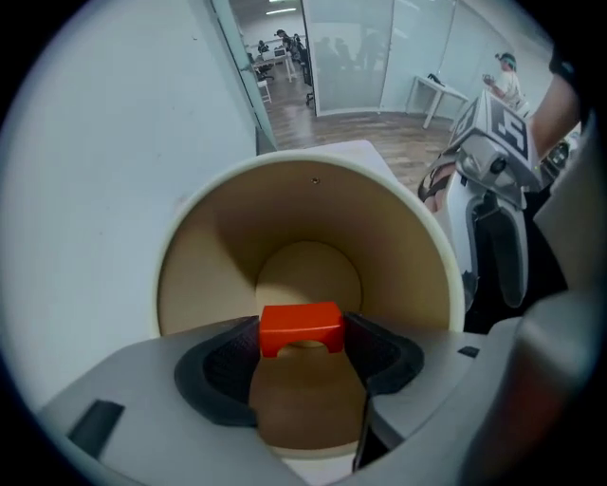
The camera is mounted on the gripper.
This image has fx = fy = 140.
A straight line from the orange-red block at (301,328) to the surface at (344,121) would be 2.9 m long.
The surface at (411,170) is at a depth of 1.4 m.
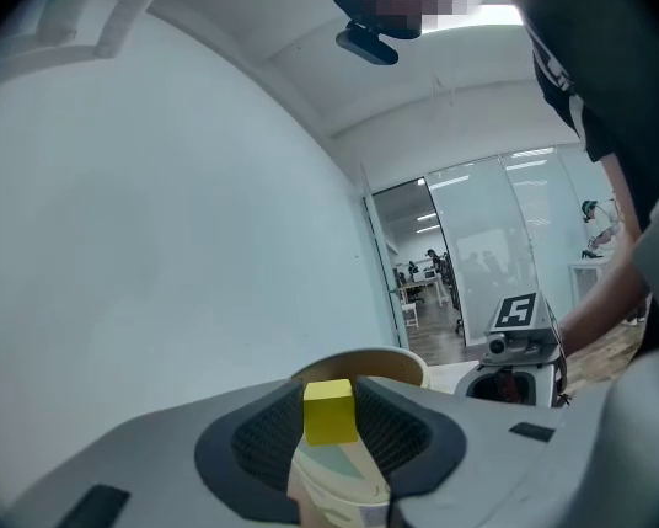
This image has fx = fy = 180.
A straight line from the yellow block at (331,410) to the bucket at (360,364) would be 0.2 m long.
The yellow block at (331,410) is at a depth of 0.1 m.
